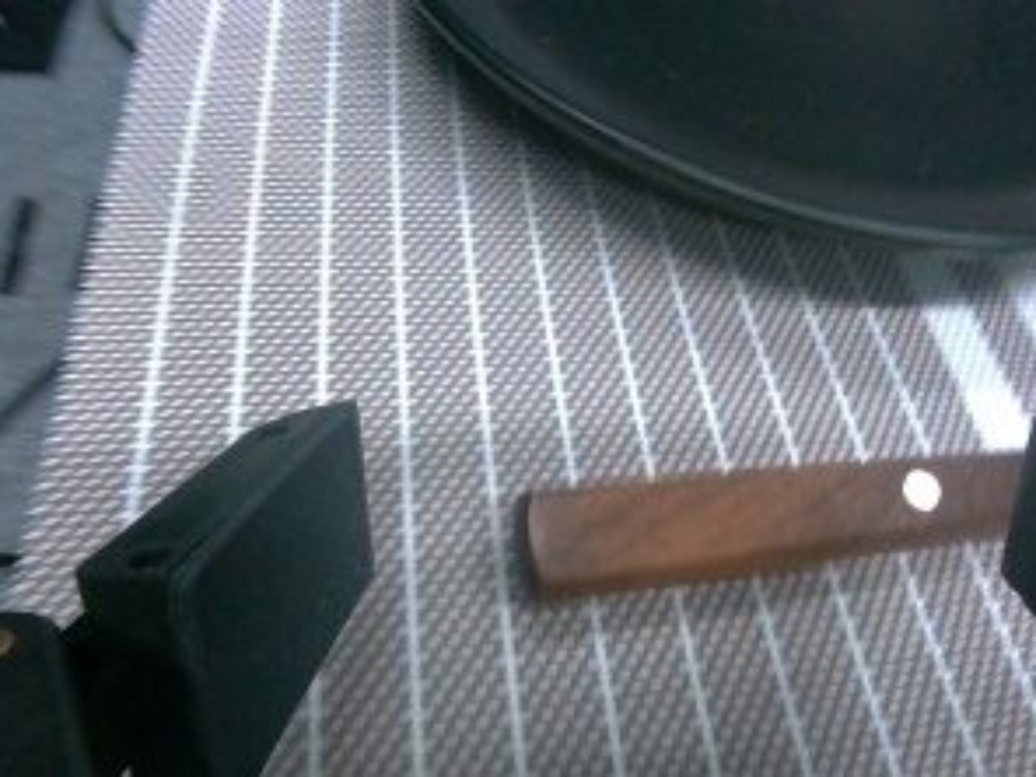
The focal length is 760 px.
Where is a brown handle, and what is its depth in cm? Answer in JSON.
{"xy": [761, 519], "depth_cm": 11.2}
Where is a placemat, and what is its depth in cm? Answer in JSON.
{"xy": [369, 246], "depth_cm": 14.4}
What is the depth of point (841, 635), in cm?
11.7
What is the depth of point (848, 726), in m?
0.110
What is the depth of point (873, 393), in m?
0.143
